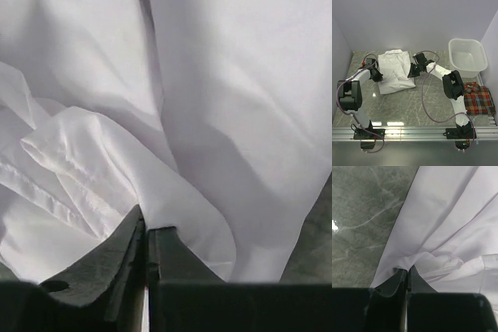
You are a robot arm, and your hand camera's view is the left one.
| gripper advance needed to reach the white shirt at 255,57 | 4.3 centimeters |
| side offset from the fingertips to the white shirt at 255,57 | right by 3.9 centimeters |
